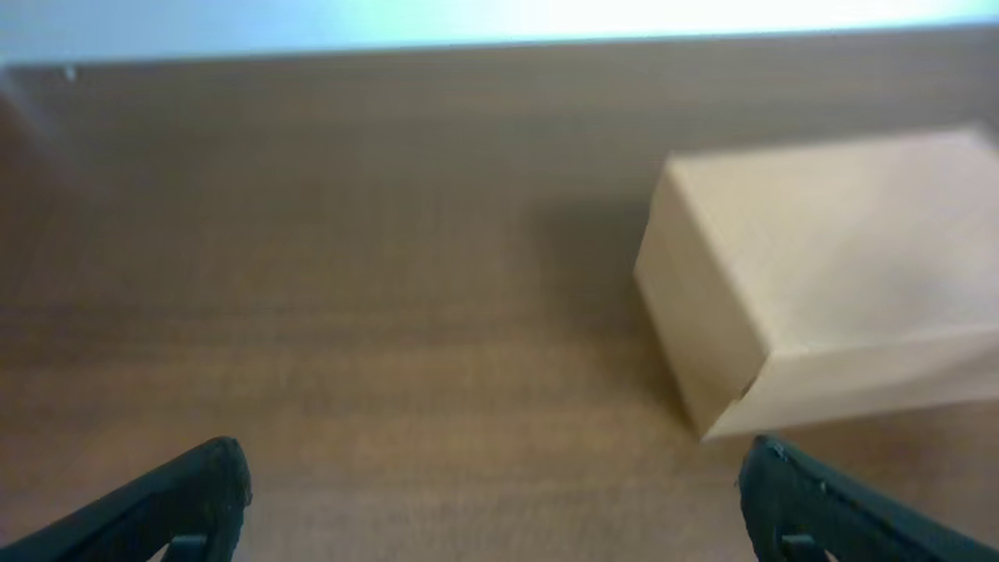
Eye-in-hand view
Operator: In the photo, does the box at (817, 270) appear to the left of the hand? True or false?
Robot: False.
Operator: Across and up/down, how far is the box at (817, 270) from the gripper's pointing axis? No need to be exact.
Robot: Right 15 cm and down 3 cm.
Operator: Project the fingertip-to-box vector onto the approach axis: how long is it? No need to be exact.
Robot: Approx. 15 cm.
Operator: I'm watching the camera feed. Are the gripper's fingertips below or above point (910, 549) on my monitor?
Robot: Above.
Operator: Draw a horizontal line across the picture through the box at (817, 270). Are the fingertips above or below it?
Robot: Below.
